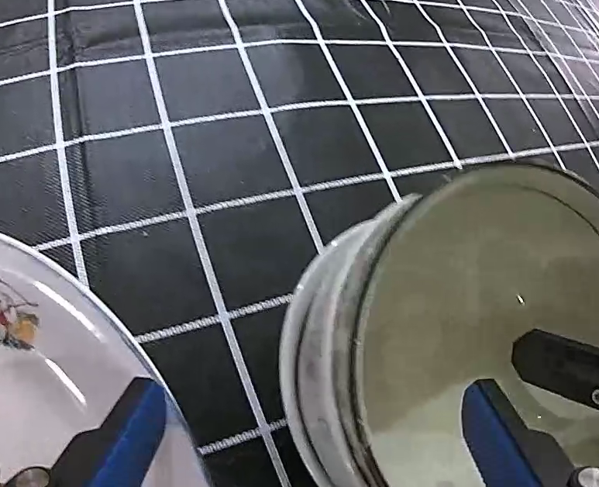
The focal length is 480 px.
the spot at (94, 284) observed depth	6.8 inches
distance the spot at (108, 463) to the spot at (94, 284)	4.2 inches
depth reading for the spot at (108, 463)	3.2 inches
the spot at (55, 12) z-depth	8.7 inches
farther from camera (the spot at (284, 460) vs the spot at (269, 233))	the spot at (269, 233)
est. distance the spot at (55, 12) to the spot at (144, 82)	3.1 inches
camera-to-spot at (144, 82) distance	8.6 inches
